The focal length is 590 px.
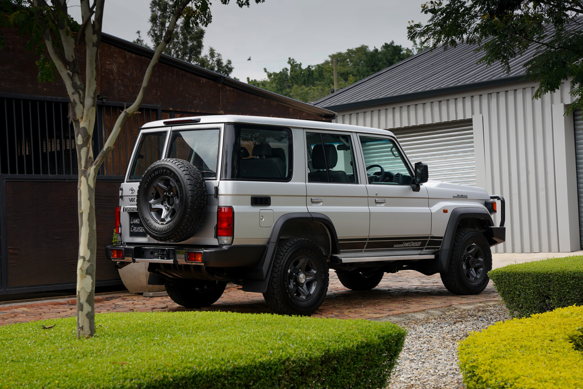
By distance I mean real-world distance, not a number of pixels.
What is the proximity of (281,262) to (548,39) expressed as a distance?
19.9 ft

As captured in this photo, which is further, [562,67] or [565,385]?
[562,67]

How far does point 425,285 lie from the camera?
967 cm

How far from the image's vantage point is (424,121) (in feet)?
47.3

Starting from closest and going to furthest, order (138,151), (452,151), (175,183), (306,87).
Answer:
(175,183) < (138,151) < (452,151) < (306,87)

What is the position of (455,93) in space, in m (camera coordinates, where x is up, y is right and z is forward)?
(2.37, 3.85, 13.76)

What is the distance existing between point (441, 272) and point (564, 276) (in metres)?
2.35

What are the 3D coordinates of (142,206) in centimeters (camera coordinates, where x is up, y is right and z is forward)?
(-13, -155, 610)

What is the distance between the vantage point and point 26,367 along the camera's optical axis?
2.83m

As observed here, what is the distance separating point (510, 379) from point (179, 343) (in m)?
1.72

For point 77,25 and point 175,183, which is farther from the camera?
point 175,183

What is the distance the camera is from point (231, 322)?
4.03 m

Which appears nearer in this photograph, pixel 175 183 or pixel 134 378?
pixel 134 378

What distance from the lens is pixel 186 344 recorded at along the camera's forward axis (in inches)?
127

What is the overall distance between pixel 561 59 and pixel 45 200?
22.8 feet

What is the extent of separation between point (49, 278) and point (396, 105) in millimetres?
9568

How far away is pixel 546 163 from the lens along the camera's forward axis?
1234 centimetres

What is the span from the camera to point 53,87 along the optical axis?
28.4ft

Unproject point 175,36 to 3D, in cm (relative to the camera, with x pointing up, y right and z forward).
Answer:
(957, -702, 3556)

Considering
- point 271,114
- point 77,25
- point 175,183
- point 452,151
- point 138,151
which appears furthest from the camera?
point 452,151

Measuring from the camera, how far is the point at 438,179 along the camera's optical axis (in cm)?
1491

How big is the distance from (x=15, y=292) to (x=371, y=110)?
10.0 metres

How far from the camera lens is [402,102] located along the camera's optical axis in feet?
48.3
